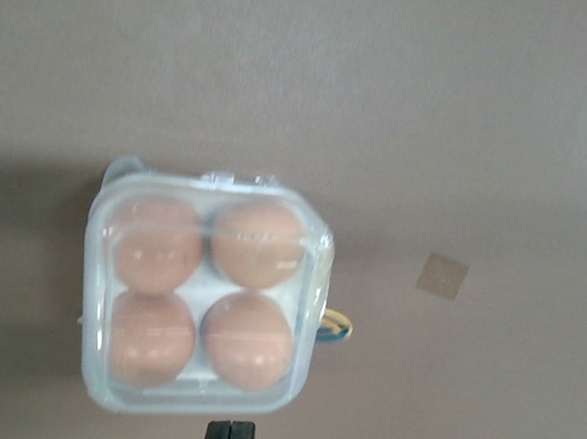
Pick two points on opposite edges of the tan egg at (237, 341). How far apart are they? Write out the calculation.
True span ≈ 4.0 cm
Opposite edges: (204, 341), (292, 341)
Apparent span = 292 - 204 = 88 px
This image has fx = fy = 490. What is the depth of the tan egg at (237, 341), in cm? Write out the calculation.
Distance from the camera = focal length * true span / apparent span = 490 * 4.0 / 88 = 22.3 cm
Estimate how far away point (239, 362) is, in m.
0.215
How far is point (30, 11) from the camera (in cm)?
20.7
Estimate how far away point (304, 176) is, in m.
0.256
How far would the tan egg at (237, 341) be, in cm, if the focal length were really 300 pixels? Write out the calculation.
Distance from the camera = focal length * true span / apparent span = 300 * 4.0 / 88 = 13.6 cm
